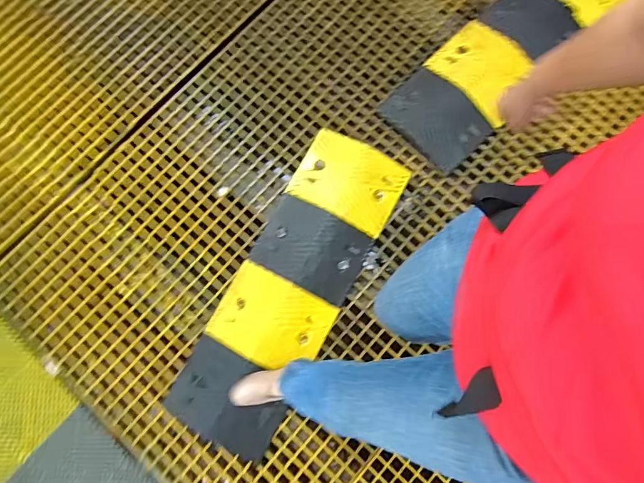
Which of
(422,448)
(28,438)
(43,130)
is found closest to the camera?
(422,448)

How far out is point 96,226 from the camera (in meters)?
1.28

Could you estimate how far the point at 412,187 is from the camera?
4.275 ft

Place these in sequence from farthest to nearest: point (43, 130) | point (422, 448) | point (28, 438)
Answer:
1. point (43, 130)
2. point (28, 438)
3. point (422, 448)

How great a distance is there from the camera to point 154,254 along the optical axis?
4.173 ft

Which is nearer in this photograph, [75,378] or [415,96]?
[75,378]

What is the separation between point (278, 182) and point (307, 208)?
0.506 ft

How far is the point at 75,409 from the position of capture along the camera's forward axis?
1.17 meters

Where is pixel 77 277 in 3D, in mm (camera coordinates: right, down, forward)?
(-766, 113, 1253)

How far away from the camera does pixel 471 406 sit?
1.303ft

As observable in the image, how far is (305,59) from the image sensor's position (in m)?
1.41

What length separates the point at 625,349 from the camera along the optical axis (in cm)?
19.9

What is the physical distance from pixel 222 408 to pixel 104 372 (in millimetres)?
381

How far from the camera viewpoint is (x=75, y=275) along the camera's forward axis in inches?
49.35

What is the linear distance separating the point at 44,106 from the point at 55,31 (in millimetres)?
302

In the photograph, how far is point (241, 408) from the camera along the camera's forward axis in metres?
1.15

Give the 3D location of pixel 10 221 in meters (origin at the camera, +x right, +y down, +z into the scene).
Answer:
(-1.000, -0.063, 1.284)

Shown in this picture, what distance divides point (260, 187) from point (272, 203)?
72 millimetres

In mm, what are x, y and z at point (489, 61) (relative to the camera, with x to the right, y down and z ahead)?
(580, -621, 1380)

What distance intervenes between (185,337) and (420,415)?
0.87m

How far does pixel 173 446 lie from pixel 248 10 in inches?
57.96

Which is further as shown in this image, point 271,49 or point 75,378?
point 271,49
